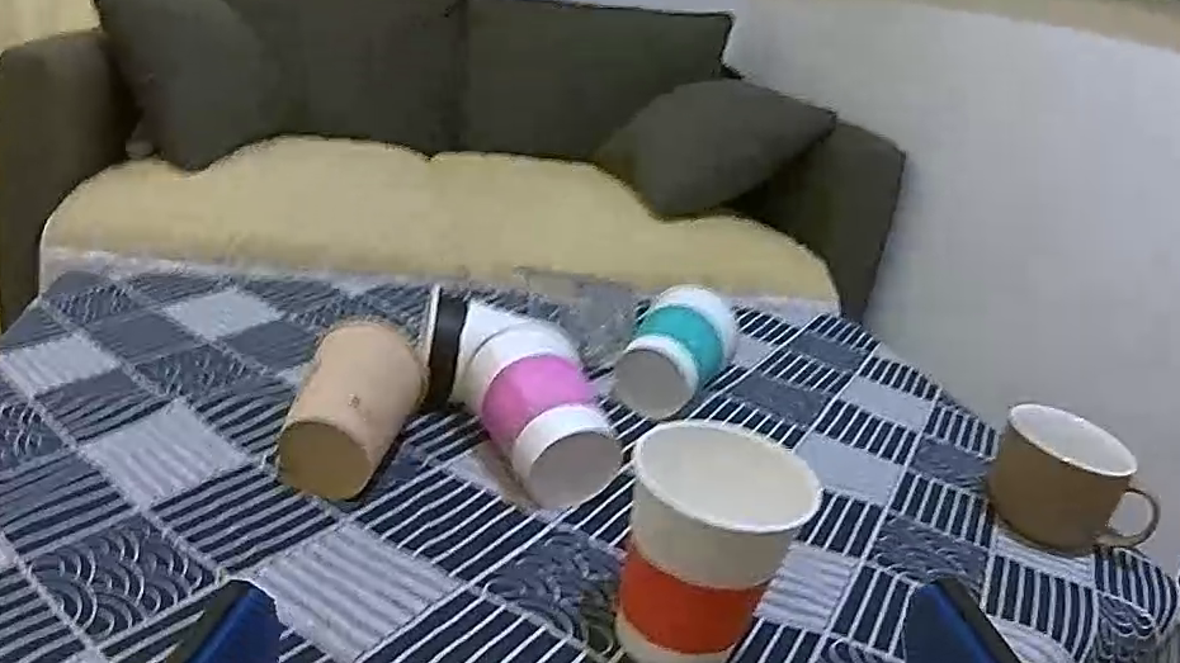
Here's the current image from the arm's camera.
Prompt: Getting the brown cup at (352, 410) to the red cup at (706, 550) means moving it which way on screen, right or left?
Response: right

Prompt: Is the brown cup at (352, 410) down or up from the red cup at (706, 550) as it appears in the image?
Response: up

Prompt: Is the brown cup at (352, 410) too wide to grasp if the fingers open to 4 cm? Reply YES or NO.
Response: YES

